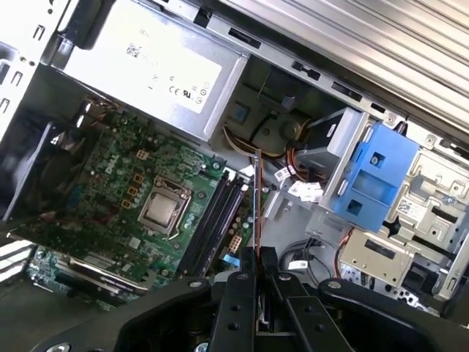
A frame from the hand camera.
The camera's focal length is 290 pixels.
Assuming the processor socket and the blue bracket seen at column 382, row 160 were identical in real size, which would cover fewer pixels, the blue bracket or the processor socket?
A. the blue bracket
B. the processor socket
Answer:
B.
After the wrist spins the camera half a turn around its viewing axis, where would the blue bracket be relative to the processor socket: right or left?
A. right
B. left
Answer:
B.
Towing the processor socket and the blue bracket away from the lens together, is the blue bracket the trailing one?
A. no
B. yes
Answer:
B.
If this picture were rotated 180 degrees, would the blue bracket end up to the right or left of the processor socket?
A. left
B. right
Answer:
A.
